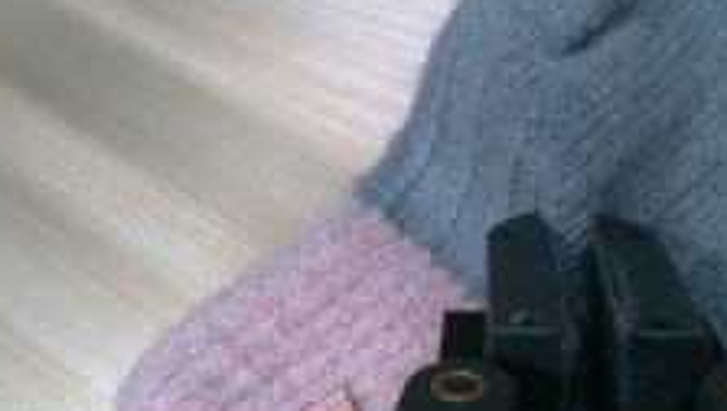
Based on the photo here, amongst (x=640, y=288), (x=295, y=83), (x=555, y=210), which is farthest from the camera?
(x=295, y=83)

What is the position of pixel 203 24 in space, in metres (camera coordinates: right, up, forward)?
(-0.042, 0.049, 0.205)

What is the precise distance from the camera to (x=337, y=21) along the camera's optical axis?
0.191 m

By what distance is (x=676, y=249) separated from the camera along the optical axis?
92 millimetres

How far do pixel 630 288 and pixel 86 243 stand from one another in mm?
157

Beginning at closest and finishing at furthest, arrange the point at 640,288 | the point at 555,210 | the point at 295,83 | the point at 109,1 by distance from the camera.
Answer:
the point at 640,288
the point at 555,210
the point at 295,83
the point at 109,1

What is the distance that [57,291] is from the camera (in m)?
0.192

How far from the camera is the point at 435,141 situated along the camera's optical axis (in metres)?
0.108

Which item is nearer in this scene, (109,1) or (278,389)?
(278,389)

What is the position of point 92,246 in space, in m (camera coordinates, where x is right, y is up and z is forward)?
(-0.066, -0.010, 0.193)

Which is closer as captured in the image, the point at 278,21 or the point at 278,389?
the point at 278,389

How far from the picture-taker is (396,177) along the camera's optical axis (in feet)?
0.361

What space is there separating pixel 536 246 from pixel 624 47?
3.8 centimetres

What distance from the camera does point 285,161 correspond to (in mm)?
182

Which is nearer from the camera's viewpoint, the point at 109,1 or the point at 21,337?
the point at 21,337

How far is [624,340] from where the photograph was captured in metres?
0.062

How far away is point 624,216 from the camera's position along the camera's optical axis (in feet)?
0.315

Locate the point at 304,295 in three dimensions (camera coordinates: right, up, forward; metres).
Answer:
(-0.008, -0.013, 0.108)

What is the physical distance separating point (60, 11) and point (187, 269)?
0.093m

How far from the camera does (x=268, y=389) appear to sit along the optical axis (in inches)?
4.13

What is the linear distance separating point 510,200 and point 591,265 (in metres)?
0.018

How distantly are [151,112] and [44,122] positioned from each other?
0.032m
